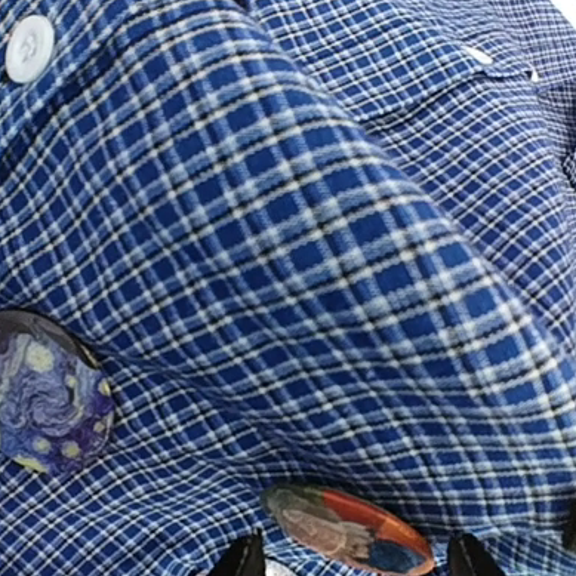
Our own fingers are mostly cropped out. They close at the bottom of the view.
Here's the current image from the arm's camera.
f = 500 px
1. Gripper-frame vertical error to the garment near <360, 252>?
6.3 centimetres up
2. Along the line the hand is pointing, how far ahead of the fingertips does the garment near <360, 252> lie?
around 0.7 centimetres
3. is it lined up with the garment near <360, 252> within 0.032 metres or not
no
